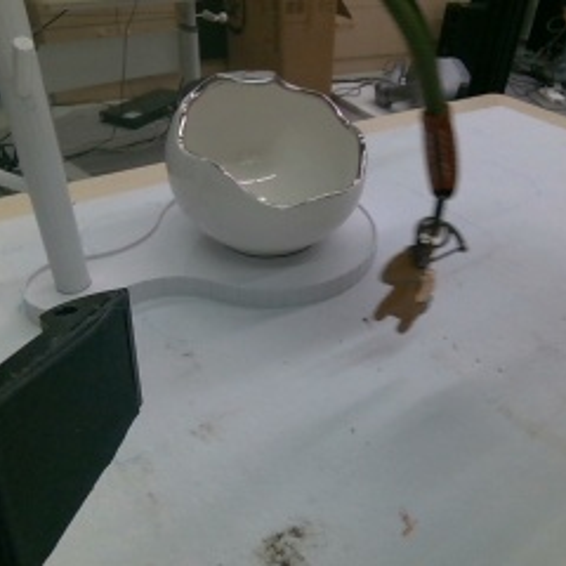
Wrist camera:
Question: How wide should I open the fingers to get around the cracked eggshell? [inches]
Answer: 5

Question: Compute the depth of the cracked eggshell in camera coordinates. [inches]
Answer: 16

